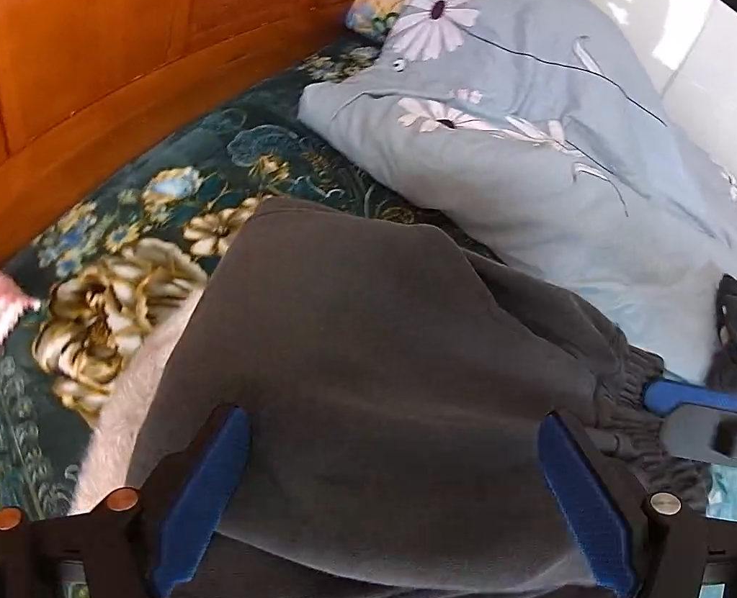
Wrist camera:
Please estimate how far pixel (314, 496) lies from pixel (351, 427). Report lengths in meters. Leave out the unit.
0.023
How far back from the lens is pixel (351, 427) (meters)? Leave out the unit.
0.121
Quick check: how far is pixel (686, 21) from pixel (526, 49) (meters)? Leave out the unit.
0.989
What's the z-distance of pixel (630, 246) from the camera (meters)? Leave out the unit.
0.563
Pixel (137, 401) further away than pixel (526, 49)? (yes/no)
No
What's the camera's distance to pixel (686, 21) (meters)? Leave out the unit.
1.040
